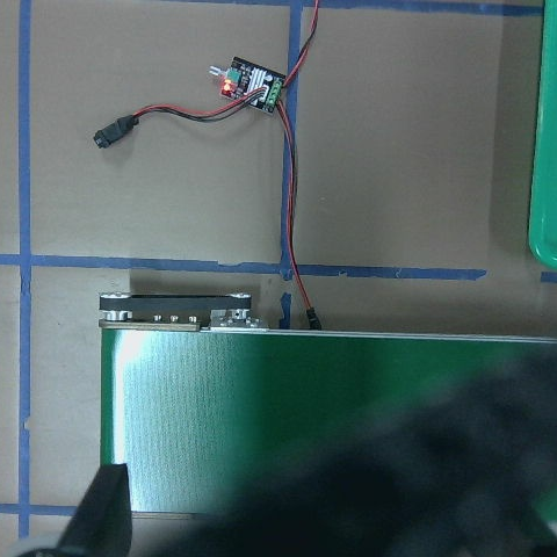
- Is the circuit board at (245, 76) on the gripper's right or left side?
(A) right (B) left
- (B) left
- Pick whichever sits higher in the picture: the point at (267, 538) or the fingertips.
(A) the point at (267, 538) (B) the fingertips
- (B) the fingertips
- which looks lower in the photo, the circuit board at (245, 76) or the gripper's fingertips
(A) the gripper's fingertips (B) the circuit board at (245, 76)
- (A) the gripper's fingertips
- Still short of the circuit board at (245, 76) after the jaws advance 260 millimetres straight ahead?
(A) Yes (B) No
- (A) Yes
